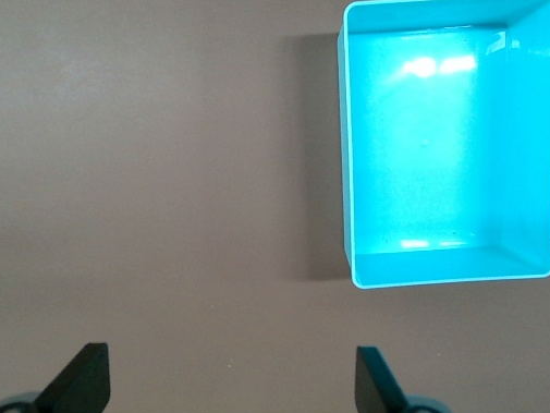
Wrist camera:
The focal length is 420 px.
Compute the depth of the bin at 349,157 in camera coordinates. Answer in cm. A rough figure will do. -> 51
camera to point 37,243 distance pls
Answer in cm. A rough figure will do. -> 59
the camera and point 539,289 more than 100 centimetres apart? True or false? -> false
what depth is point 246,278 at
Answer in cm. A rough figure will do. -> 61
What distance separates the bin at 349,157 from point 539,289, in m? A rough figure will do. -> 0.36
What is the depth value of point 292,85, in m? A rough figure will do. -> 0.56
